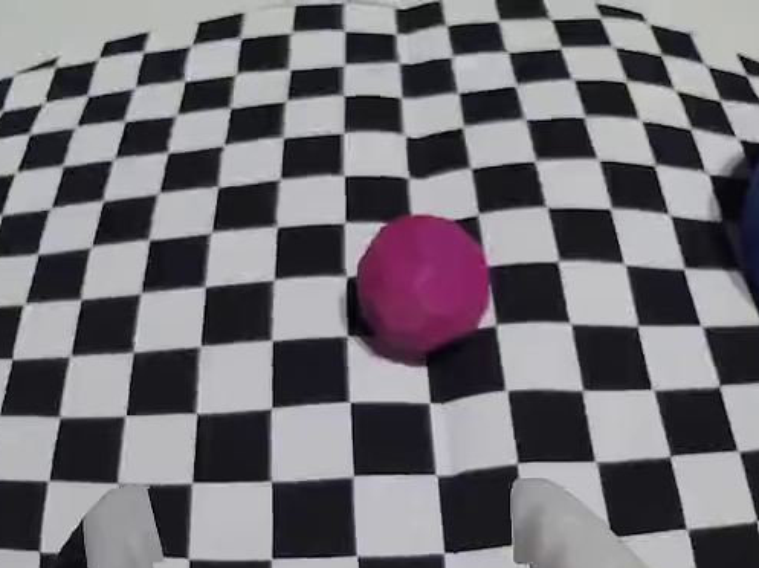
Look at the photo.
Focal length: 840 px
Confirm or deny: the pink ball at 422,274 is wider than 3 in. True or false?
false
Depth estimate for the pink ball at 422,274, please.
around 7.7 in
